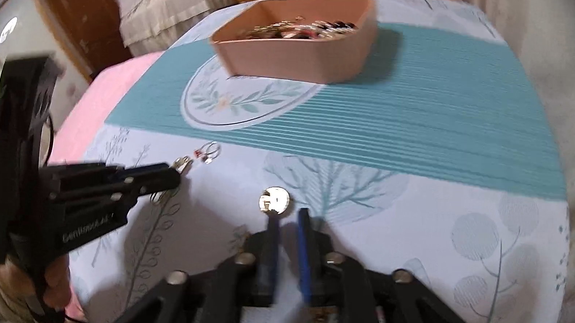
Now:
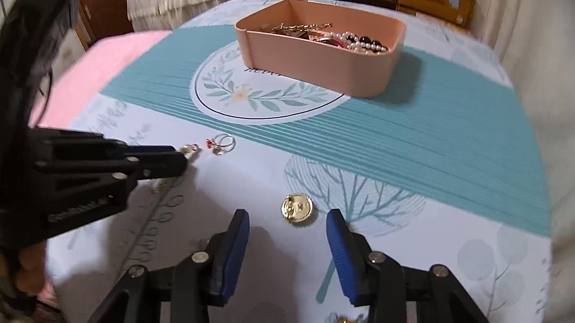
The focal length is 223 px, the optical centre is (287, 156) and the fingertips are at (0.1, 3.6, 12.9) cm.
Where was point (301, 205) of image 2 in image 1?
[278, 198]
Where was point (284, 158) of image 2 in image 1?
[263, 156]
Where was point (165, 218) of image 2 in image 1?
[166, 226]
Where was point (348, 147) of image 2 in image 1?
[324, 135]
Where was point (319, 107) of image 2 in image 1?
[294, 100]
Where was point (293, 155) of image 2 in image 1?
[271, 152]
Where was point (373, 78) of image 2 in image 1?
[346, 62]
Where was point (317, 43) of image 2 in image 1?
[286, 40]
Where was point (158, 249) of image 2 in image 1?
[162, 253]
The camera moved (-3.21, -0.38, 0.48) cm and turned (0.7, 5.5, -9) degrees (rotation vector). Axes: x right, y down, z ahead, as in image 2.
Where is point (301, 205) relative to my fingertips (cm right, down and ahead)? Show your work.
Match in image 1: (278, 198)
Lens distortion: small
With the camera's turn undone = (278, 198) rotated by (-0.7, -5.5, 9) degrees = (250, 198)
Shift in x = 250 − 301 = -51 px
Pixels from centre = 250 − 287 = -37 px
Depth = (focal length × move right − pixels from centre × move ahead) ÷ shift = (223 × (-3.21) − (-37) × 0.48) ÷ (-51) = (-715.83 − (-17.76)) ÷ (-51) = -698.07 ÷ (-51) = 13.7 cm
Right of the camera = (x − centre x) × depth ÷ focal length = (301 − 287) × 13.7 ÷ 223 = 0.9 cm
Down from the camera = (y − centre y) × depth ÷ focal length = (205 − 156) × 13.7 ÷ 223 = 3.0 cm
From the fingertips = (right, down, depth) − fingertips = (0.9, 3.0, 13.7) − (0.1, 3.6, 12.9) = (0.8, -0.6, 0.8) cm
Between the fingers? maybe
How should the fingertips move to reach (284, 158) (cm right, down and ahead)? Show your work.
Match in image 1: (263, 156)
Lens distortion: small
With the camera's turn undone = (263, 156) rotated by (-0.7, -5.5, 9) degrees = (241, 153)
Shift in x = 241 − 284 = -43 px
Pixels from centre = 241 − 287 = -46 px
Depth = (focal length × move right − pixels from centre × move ahead) ÷ shift = (223 × (-3.21) − (-46) × 0.48) ÷ (-43) = (-715.83 − (-22.08)) ÷ (-43) = -693.75 ÷ (-43) = 16.1 cm
Right of the camera = (x − centre x) × depth ÷ focal length = (284 − 287) × 16.1 ÷ 223 = -0.2 cm
Down from the camera = (y − centre y) × depth ÷ focal length = (158 − 156) × 16.1 ÷ 223 = 0.1 cm
From the fingertips = (right, down, depth) − fingertips = (-0.2, 0.1, 16.1) − (0.1, 3.6, 12.9) = (-0.3, -3.5, 3.2) cm
Between the fingers? no
